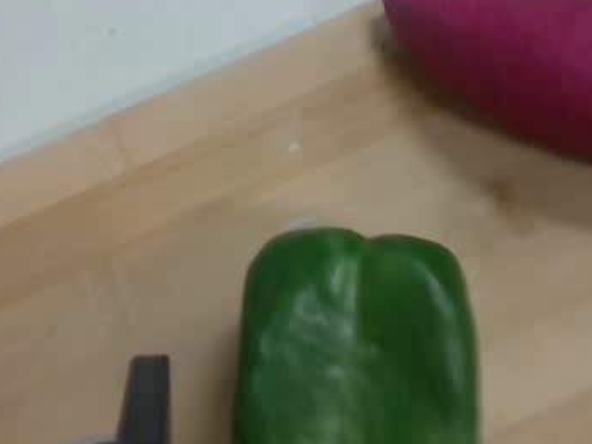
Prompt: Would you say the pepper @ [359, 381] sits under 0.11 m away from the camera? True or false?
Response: false

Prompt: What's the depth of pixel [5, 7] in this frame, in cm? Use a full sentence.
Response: Seen from the camera, pixel [5, 7] lies at a depth of 34.6 cm.

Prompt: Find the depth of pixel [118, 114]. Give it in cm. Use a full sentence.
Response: Along the camera's viewing axis, pixel [118, 114] is 33.6 cm out.

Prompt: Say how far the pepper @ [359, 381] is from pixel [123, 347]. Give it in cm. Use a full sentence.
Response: The 3D distance between the pepper @ [359, 381] and pixel [123, 347] comes to 9.2 cm.

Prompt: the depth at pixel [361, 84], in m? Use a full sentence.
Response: Pixel [361, 84] is at a depth of 0.343 m.

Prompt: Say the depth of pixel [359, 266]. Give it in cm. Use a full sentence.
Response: The range from the camera to pixel [359, 266] is 26.5 cm.

